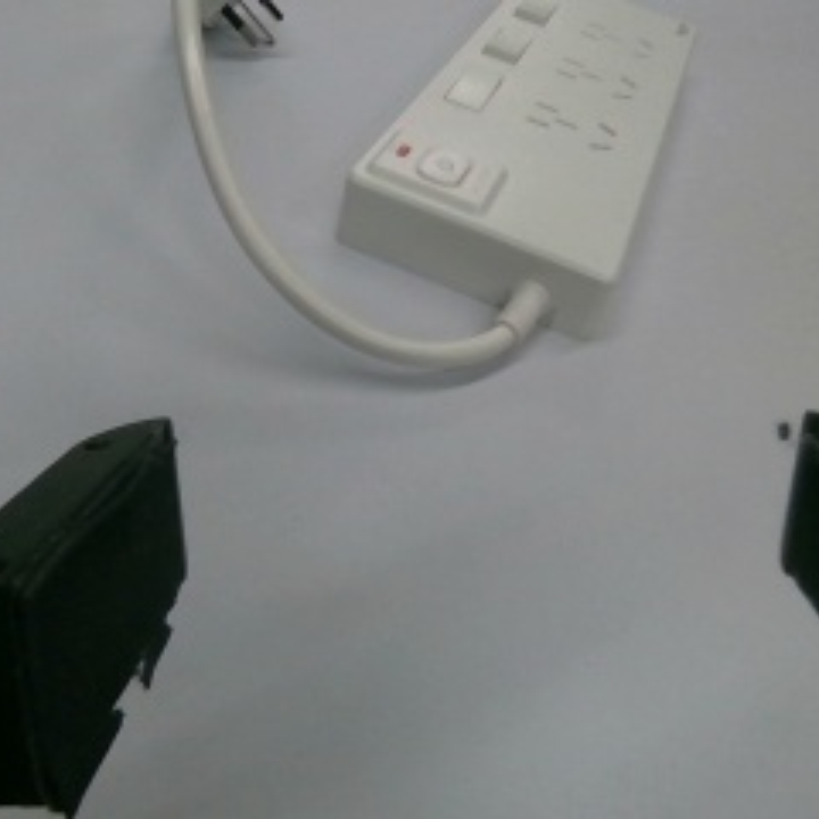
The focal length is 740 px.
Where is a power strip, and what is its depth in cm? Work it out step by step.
Position in the image: (499, 179)
Opposite edges: (418, 99), (645, 184)
Span in the image = sqrt((645 - 418)^2 + (184 - 99)^2) = 242 px
True span ≈ 8.2 cm
Distance from the camera = focal length * true span / span in the image = 740 * 8.2 / 242 = 25.1 cm
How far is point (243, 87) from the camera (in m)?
0.287
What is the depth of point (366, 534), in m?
0.173
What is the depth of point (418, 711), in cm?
14.9
